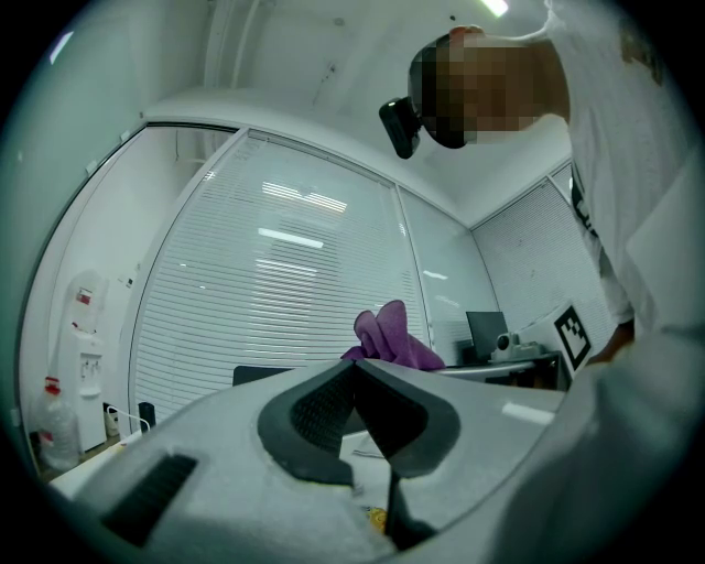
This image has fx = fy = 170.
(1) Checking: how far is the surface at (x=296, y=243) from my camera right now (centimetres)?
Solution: 68.7 cm.
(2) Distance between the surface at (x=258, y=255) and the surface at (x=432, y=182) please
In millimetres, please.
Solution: 2209 mm.
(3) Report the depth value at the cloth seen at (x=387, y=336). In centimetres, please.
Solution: 13.2 cm.
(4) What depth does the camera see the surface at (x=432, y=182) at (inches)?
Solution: 72.6 in.
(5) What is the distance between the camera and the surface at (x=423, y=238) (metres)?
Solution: 1.163 m.
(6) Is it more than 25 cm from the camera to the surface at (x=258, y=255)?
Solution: Yes.
